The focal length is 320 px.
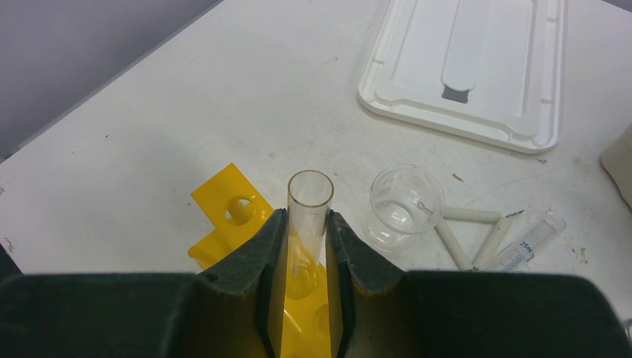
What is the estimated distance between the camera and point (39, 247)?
0.314 meters

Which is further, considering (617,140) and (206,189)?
(617,140)

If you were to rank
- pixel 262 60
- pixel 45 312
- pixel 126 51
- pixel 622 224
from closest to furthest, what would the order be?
pixel 45 312
pixel 622 224
pixel 262 60
pixel 126 51

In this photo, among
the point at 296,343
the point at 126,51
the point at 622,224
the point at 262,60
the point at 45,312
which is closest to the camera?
the point at 45,312

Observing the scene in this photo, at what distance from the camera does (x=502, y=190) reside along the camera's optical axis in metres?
0.322

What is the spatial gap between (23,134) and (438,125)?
496mm

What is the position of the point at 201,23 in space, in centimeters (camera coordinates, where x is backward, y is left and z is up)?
(-43.8, 15.3, 21.1)

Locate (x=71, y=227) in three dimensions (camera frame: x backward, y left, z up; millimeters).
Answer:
(-321, 243, -50)

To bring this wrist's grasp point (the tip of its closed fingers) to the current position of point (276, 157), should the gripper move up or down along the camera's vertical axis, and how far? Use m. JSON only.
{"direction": "up", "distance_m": 0.040}

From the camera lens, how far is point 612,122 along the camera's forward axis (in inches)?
13.78

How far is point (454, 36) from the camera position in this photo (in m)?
0.408

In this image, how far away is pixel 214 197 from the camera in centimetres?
23.1

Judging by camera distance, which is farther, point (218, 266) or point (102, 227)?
point (102, 227)

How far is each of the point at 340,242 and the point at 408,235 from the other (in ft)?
0.724

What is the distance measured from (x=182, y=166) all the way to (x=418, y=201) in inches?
9.77

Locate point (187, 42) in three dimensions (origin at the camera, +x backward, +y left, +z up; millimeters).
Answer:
(-424, 167, 180)

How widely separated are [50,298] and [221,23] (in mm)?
473

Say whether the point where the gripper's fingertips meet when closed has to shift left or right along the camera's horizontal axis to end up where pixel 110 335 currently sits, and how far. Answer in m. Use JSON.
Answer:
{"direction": "left", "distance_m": 0.016}

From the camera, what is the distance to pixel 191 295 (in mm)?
39

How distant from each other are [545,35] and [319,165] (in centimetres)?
33.5

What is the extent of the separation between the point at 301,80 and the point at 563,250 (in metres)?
0.321

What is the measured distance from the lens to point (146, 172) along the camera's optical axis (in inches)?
13.58

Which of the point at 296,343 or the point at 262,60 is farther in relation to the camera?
the point at 262,60

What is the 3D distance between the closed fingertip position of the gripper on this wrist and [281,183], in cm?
18.7

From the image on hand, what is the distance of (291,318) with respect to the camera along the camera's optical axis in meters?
0.200

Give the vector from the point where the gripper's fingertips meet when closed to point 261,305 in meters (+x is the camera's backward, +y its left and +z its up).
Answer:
(0.070, 0.010, -0.013)

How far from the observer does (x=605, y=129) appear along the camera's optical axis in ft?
1.138
